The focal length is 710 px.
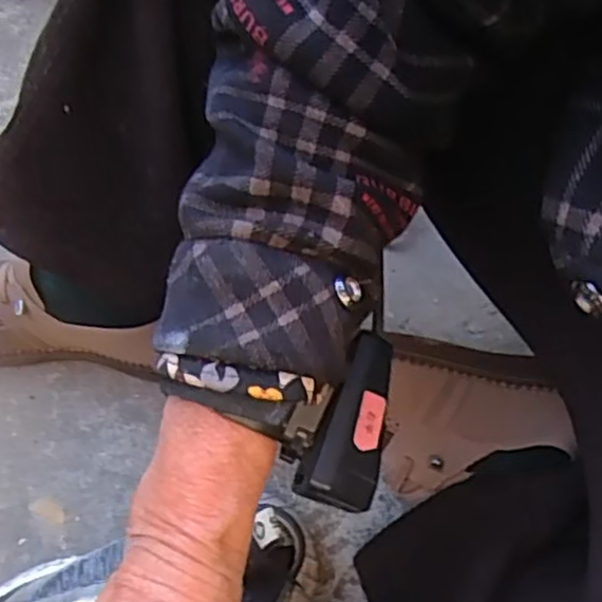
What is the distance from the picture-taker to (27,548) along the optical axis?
16.43 inches

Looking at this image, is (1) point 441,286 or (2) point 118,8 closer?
(2) point 118,8

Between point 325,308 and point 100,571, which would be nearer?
point 325,308

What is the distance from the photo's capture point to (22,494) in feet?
1.430

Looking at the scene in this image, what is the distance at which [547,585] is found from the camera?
34.9 centimetres

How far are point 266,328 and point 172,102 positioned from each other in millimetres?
153

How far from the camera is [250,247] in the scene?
0.249 meters

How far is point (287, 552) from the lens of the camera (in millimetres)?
357

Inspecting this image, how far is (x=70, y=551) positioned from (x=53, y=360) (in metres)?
0.136

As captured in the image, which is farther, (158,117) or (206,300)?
(158,117)

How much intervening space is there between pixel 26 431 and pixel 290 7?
0.340 m

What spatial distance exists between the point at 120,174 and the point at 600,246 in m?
0.228

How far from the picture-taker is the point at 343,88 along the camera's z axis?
0.245 meters

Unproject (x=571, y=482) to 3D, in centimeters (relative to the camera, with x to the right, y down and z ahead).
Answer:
(13.4, 9.2, 37.8)

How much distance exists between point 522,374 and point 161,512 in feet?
0.811

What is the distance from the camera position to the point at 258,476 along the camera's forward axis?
0.842 ft

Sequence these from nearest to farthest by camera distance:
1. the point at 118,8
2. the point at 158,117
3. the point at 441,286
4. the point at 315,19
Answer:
1. the point at 315,19
2. the point at 118,8
3. the point at 158,117
4. the point at 441,286

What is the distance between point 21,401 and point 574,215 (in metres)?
0.377

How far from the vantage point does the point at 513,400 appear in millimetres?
413

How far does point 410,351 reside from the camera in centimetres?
42.1

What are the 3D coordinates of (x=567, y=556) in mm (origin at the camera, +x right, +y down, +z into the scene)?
(125, 123, 357)

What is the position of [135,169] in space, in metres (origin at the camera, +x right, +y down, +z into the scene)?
(-0.086, -0.067, 0.361)

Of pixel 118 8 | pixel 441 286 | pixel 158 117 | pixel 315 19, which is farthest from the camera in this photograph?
pixel 441 286
